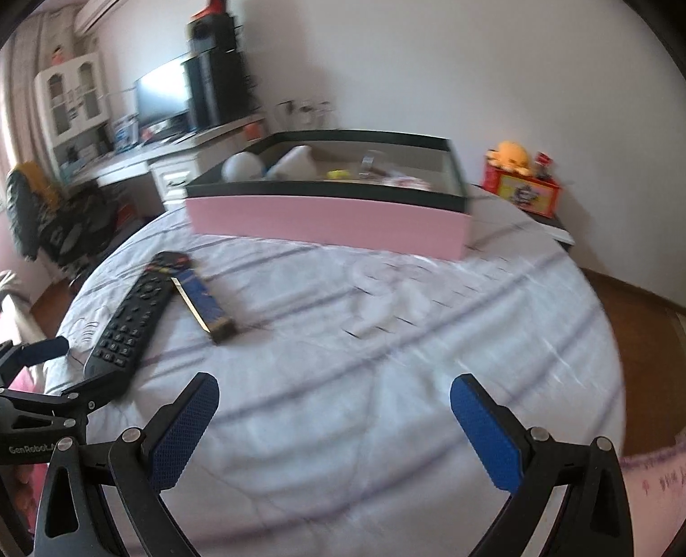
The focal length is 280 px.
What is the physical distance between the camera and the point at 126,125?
1.31 metres

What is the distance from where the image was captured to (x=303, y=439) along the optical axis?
11.6 cm

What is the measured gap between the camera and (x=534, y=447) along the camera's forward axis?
0.174ft

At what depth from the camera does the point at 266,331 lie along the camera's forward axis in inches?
6.71

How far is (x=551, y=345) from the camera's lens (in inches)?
5.71

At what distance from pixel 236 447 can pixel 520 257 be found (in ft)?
0.86

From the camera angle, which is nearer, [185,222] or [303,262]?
[303,262]

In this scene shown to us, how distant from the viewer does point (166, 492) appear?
3.36 inches

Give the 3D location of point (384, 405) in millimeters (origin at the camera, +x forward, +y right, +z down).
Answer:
(129, 21, 64)

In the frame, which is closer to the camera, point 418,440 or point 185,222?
point 418,440

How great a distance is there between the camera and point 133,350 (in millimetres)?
146

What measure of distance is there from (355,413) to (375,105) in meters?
1.27

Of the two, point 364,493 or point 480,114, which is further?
point 480,114

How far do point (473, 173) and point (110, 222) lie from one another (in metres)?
2.06

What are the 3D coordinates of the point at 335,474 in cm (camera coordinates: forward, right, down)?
(10.2, -0.3, 8.7)

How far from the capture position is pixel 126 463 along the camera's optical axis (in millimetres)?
42

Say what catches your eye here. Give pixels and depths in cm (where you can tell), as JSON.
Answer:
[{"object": "plush toy", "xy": [512, 156], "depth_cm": 87.7}, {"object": "glazed white cabinet", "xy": [77, 93]}, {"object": "white striped quilt", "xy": [383, 349], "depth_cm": 15.6}]

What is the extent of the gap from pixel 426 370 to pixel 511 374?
0.177 feet
